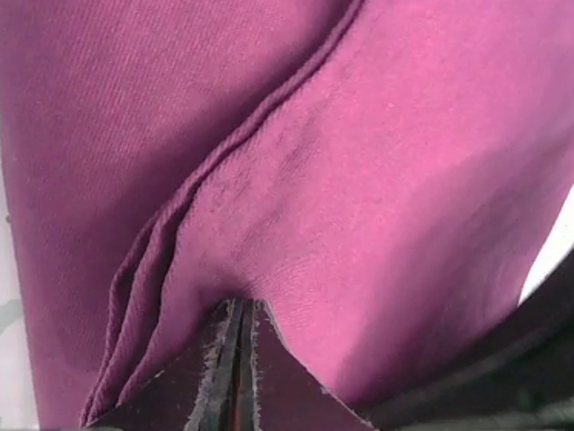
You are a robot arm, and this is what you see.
Where along the depth axis is the spot at (x=554, y=288), counting from the camera in cm?
Approximately 20.8 cm.
Camera-to-spot at (x=402, y=33) range in cm?
I'd estimate 14.8 cm.
Range to the spot at (x=537, y=123) in cm?
That's 21.7 cm.
Work out how far the spot at (x=537, y=123) is from the spot at (x=505, y=122). (Unit: cm)
Estimated: 2.4 cm.
closest to cam between the spot at (x=219, y=411) and the spot at (x=505, y=122)?
That's the spot at (x=219, y=411).
If you stretched a string from the spot at (x=554, y=288) straight to the spot at (x=219, y=411), how long would it be in cm?
Just about 16.2 cm.
